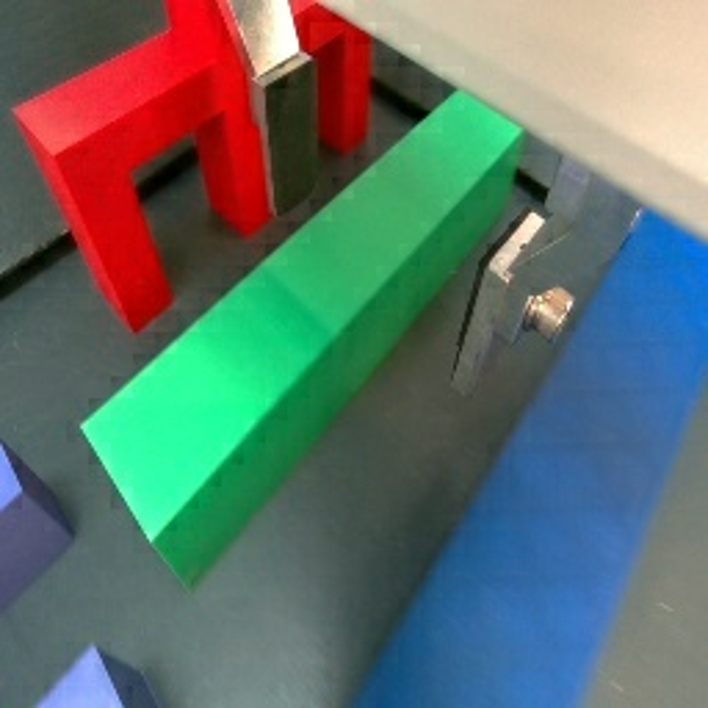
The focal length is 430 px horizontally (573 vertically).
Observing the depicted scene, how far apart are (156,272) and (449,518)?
0.139m

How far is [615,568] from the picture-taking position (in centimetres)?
10.7

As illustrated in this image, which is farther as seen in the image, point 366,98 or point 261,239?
point 366,98

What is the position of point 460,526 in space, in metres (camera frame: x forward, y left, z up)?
(0.112, -0.030, -0.033)

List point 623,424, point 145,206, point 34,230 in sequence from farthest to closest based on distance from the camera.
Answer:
point 145,206, point 34,230, point 623,424

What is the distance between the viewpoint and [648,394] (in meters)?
0.131

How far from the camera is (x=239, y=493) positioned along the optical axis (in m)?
0.135

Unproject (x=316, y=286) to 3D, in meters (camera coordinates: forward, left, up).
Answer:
(0.150, 0.010, 0.018)

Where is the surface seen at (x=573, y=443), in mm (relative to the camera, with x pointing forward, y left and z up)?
(123, -65, -19)

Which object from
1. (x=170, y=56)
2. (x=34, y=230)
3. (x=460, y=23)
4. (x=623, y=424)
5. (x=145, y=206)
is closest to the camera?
(x=460, y=23)

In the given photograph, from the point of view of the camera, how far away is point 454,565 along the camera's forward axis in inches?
4.22

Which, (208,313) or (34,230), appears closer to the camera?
(208,313)

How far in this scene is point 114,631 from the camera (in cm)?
13.3

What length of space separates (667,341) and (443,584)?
10.0 centimetres

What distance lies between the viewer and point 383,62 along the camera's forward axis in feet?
0.942

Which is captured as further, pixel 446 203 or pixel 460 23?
pixel 446 203

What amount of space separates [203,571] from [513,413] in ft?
0.399

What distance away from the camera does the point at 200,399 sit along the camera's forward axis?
12.9 centimetres

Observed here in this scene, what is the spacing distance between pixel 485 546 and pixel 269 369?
0.072 metres

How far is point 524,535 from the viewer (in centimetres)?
11.1

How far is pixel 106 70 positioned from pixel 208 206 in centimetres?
7.3

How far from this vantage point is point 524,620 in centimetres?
10.1

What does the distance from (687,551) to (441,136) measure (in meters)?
0.152
